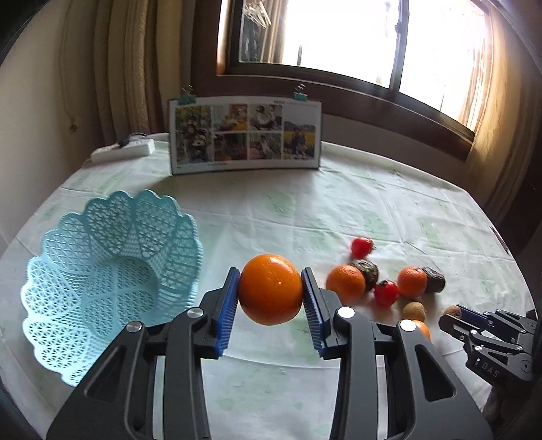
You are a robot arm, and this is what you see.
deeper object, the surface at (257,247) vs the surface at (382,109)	The surface at (382,109)
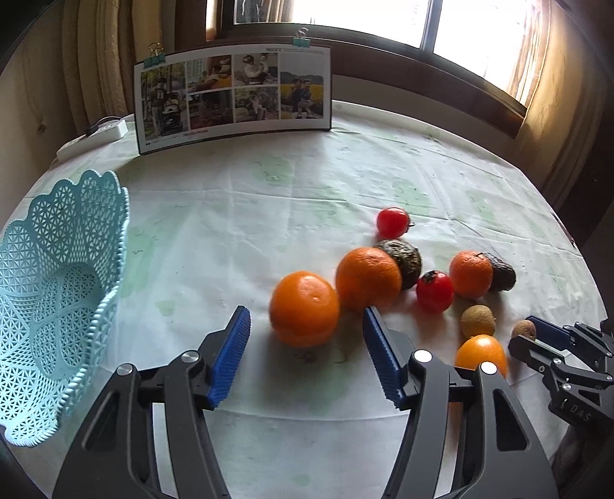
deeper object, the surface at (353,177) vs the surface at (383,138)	The surface at (383,138)
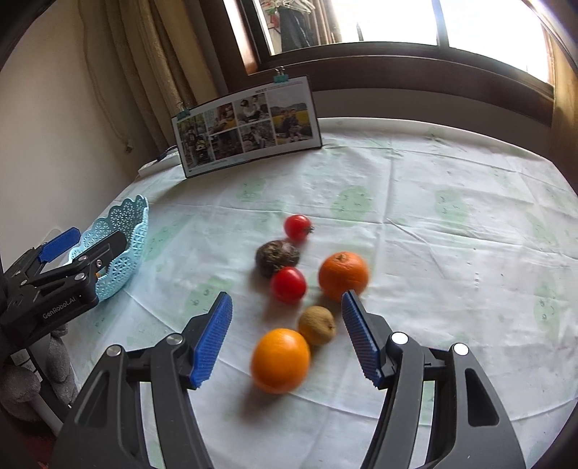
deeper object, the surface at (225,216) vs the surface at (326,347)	The surface at (225,216)
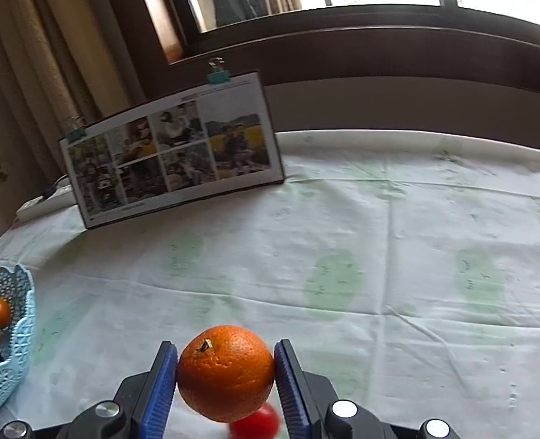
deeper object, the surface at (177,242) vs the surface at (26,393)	The surface at (177,242)
